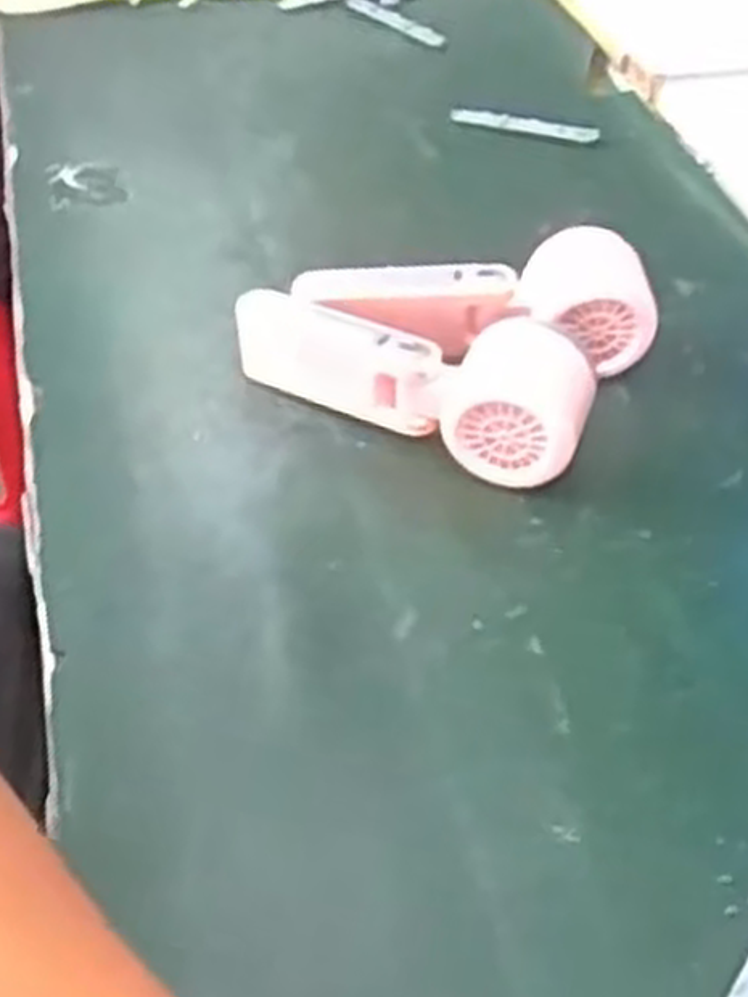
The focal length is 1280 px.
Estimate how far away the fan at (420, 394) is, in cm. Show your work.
Edge pixels: (237, 300), (584, 431)
Actual size: about 16.6 cm
Size in the image = sqrt((584 - 237)^2 + (431 - 300)^2) = 371 px
Distance = focal length * actual size / size in the image = 1280 * 16.6 / 371 = 57.3 cm
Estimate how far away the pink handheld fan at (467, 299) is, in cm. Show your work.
Edge pixels: (295, 278), (658, 315)
Actual size: about 17.5 cm
Size in the image = sqrt((658 - 295)^2 + (315 - 278)^2) = 365 px
Distance = focal length * actual size / size in the image = 1280 * 17.5 / 365 = 61.4 cm
